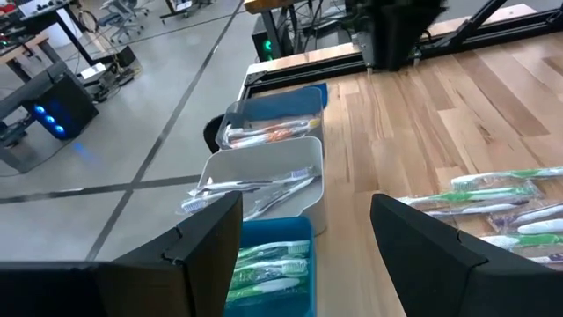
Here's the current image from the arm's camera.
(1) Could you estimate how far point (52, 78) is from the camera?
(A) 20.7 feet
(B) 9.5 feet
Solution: B
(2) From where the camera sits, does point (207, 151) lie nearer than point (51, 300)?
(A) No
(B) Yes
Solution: A
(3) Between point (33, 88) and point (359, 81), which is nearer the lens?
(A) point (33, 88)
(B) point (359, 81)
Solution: B
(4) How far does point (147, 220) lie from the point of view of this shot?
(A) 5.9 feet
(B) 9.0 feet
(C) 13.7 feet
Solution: A
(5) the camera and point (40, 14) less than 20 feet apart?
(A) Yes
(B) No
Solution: A
